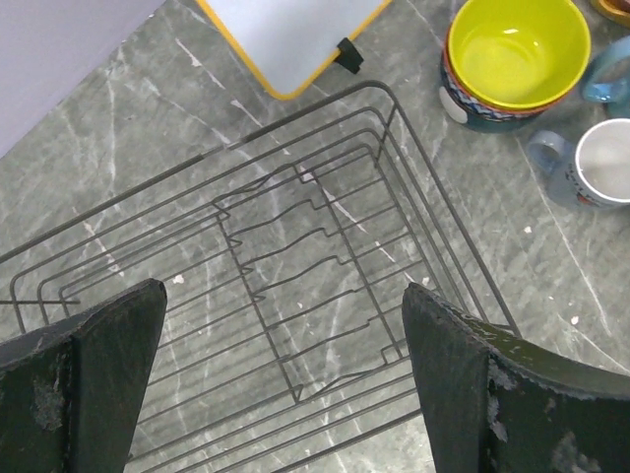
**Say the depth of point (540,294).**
Around 41.7 cm.

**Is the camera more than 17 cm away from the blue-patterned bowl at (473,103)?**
yes

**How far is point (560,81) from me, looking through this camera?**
37.1 cm, roughly.

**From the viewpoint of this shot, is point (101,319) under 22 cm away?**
yes

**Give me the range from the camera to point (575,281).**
Looks like 41.5 cm.

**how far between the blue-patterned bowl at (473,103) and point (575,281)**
Just about 19.9 cm.

